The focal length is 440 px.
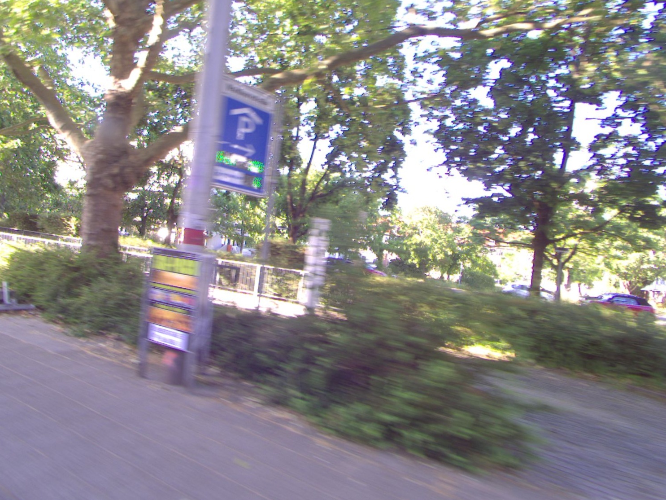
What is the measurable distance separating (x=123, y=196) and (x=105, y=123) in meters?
1.17

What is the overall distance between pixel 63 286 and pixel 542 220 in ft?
40.8

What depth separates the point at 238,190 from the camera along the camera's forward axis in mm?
6618

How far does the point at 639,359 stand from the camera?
25.3ft

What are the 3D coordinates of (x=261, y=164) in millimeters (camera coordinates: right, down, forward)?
(-1115, -1265, 6841)

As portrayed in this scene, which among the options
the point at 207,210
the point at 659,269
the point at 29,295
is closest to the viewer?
the point at 207,210

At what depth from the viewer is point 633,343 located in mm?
7874

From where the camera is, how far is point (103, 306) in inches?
231

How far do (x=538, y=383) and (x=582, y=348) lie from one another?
158 cm

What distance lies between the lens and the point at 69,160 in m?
19.2

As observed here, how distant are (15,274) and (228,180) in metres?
3.94

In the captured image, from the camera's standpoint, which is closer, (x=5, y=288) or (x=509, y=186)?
(x=5, y=288)

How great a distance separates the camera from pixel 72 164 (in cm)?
2075

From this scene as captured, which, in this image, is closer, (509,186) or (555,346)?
(555,346)

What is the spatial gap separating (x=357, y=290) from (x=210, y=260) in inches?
60.8

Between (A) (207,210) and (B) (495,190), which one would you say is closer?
(A) (207,210)

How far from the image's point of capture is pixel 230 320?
5091 millimetres

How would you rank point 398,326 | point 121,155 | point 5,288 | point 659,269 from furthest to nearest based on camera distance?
point 659,269
point 121,155
point 5,288
point 398,326

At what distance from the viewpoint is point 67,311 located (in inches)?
239

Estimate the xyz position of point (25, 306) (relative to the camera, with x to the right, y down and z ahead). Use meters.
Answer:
(-4.62, 0.82, 6.33)

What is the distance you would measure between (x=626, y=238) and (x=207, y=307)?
77.6 ft

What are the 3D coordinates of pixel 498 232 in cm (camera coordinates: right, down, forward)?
(850, -83, 2357)

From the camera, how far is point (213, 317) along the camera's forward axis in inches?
192
